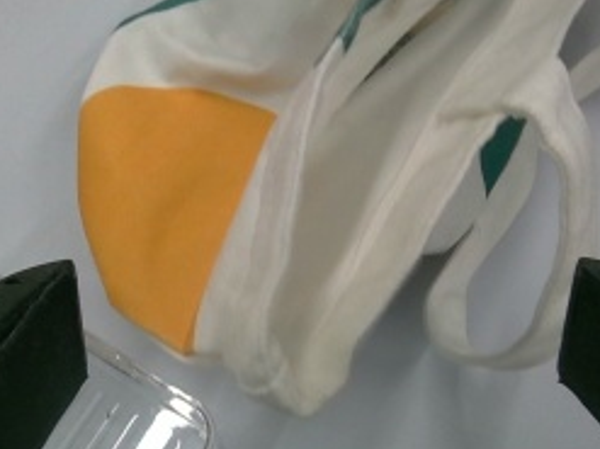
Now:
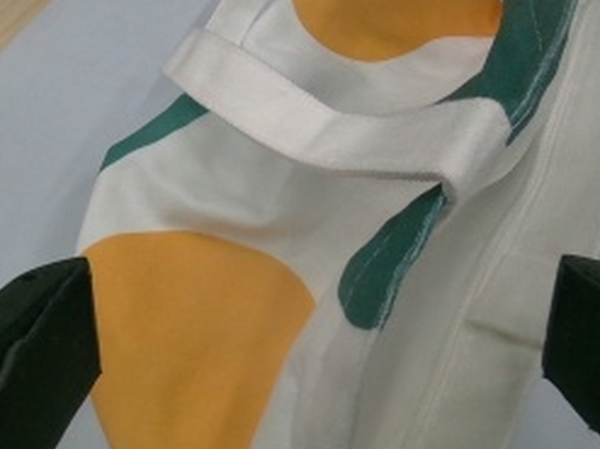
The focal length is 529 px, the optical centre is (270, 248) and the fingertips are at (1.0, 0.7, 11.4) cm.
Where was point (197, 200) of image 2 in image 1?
[201, 55]
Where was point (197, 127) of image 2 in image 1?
[208, 3]
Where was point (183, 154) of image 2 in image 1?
[191, 23]
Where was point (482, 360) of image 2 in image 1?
[449, 137]
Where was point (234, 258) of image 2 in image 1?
[230, 111]
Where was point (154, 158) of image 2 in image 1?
[164, 23]
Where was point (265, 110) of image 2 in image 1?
out of view
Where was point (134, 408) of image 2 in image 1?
[123, 230]
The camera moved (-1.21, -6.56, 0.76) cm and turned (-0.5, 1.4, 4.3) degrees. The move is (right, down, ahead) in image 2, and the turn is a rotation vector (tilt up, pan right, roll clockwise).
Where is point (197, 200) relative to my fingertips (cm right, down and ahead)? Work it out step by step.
In image 1: (201, 55)
Lens distortion: small
Corrected for the turn = (201, 55) rotated by (0.5, -1.4, -4.3) degrees = (173, 55)
Parallax in y = 55 − 200 = -145 px
Pixels from centre = 55 − 248 = -193 px
Depth = (focal length × move down − pixels from centre × move ahead) / parallax = (529 × (-6.56) − (-193) × 0.76) / (-145) = (-3470.24 − (-146.68)) / (-145) = -3323.56 / (-145) = 22.9 cm
Right of the camera = (x − centre x) × depth / focal length = (197 − 270) × 22.9 / 529 = -3.2 cm
Down from the camera = (y − centre y) × depth / focal length = (200 − 248) × 22.9 / 529 = -2.1 cm
From the fingertips = (right, down, depth) − fingertips = (-3.2, -2.1, 22.9) − (1.0, 0.7, 11.4) = (-4.2, -2.8, 11.5) cm
Would closing now pinch that exact spot? no
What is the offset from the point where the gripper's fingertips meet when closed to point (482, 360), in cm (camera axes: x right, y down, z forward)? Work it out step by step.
In image 1: (449, 137)
Lens distortion: small
Corrected for the turn = (449, 137) rotated by (0.5, -1.4, -4.3) degrees = (426, 120)
Parallax in y = 120 − 360 = -240 px
Pixels from centre = 120 − 248 = -128 px
Depth = (focal length × move down − pixels from centre × move ahead) / parallax = (529 × (-6.56) − (-128) × 0.76) / (-240) = (-3470.24 − (-97.28)) / (-240) = -3372.96 / (-240) = 14.1 cm
Right of the camera = (x − centre x) × depth / focal length = (482 − 270) × 14.1 / 529 = 5.7 cm
Down from the camera = (y − centre y) × depth / focal length = (360 − 248) × 14.1 / 529 = 3.0 cm
From the fingertips = (right, down, depth) − fingertips = (5.7, 3.0, 14.1) − (1.0, 0.7, 11.4) = (4.7, 2.3, 2.7) cm
Would closing now pinch that exact spot? no
